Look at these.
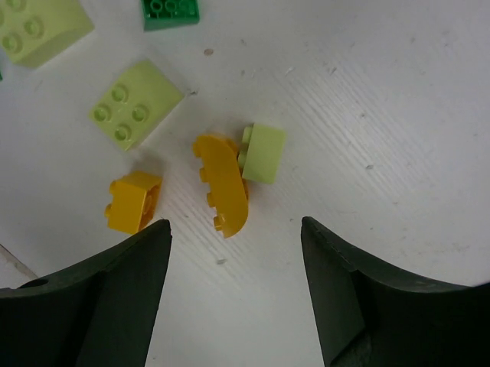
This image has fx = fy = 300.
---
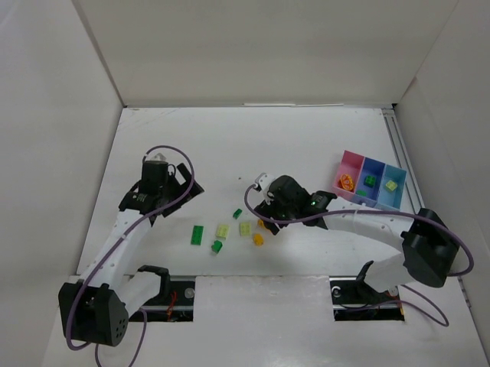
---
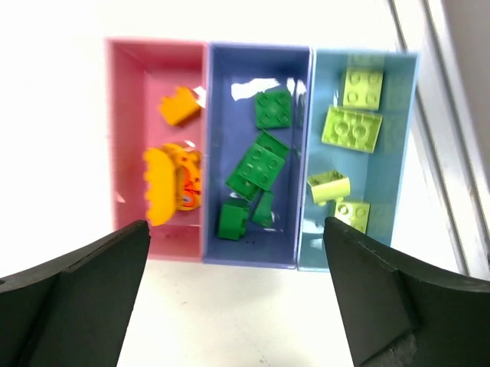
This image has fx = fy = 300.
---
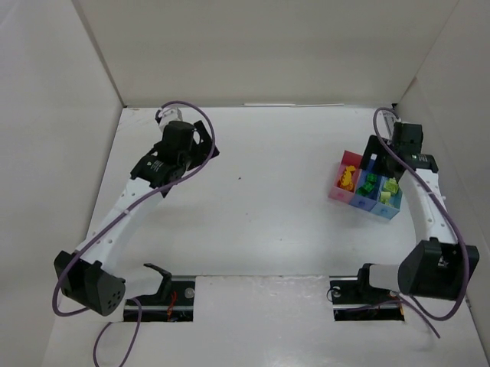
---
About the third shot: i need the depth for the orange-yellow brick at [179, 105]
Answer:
~258 mm
